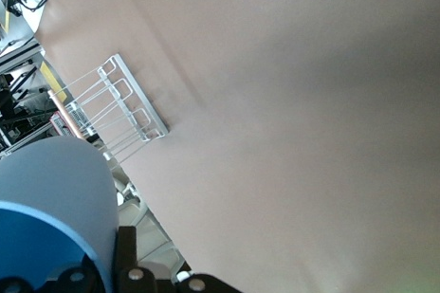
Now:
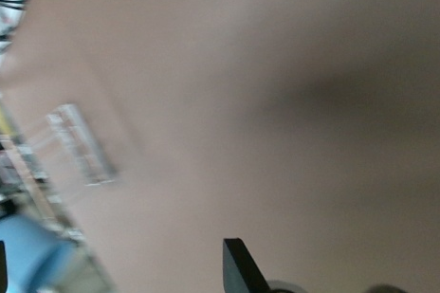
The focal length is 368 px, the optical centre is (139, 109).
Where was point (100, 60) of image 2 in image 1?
[148, 0]
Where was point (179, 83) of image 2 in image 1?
[243, 17]
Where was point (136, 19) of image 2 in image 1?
out of view
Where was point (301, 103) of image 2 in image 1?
[411, 25]
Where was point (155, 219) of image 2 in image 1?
[216, 175]
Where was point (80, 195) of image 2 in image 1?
[133, 152]
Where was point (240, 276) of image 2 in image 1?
on the gripper
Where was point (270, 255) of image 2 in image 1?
[355, 214]
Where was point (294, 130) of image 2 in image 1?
[398, 62]
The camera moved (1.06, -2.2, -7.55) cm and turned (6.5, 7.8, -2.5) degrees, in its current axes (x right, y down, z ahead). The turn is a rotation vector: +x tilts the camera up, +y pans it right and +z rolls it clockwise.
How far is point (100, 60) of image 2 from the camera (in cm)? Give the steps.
Match in image 1: (148, 0)
Lens distortion: small
Corrected for the turn = (148, 0) rotated by (-6.5, -7.8, 2.5) degrees = (102, 43)
Parallax in y = 43 - 60 = -17 px
Pixels from centre = 43 - 109 = -66 px
Depth = (focal length · move down - pixels from centre · move ahead) / parallax = (368 · (-2.2) - (-66) · (-7.55)) / (-17) = (-809.6 - 498.3) / (-17) = -1307.9 / (-17) = 76.9 cm
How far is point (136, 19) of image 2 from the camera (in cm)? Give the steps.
Match in image 1: out of view, so can't triangulate
Depth by eye ≈ 64.0 cm
